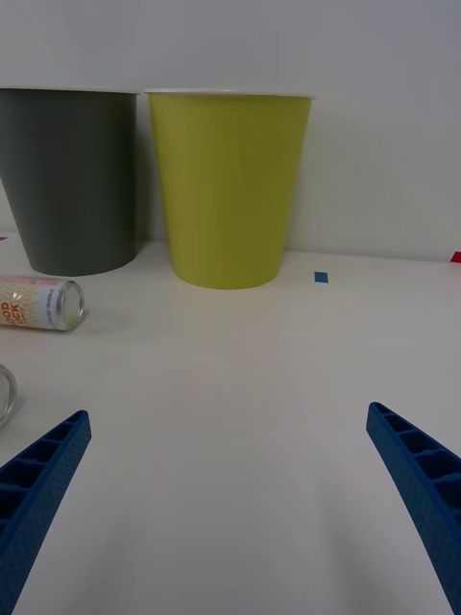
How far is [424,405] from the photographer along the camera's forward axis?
1.034 ft

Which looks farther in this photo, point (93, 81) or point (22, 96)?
point (93, 81)

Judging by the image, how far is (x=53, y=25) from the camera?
1.709ft

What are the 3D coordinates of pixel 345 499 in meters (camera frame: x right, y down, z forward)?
(0.073, 0.121, 0.236)

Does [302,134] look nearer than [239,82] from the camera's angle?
Yes

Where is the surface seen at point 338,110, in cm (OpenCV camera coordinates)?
(15.6, -28.2, 53.4)

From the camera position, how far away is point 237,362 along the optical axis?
1.183 ft

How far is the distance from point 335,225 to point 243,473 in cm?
47.2

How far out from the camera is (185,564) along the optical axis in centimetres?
20.0

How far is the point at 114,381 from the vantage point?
0.331 metres

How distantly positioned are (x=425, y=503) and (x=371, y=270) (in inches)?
20.39

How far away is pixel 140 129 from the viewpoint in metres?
0.568

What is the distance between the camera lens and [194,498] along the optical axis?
0.234m

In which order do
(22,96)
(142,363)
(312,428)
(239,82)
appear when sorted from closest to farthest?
(312,428), (142,363), (22,96), (239,82)

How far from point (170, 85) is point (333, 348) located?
44.0 centimetres

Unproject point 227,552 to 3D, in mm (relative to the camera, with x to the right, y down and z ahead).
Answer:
(-1, 135, 206)

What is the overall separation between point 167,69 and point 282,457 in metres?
0.535

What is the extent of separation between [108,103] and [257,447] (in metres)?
0.407

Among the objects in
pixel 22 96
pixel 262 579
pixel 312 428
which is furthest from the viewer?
pixel 22 96

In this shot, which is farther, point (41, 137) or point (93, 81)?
point (93, 81)

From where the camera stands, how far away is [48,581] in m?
0.191

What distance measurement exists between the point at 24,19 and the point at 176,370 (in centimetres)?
54.6

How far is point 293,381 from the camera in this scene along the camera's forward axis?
33.7cm
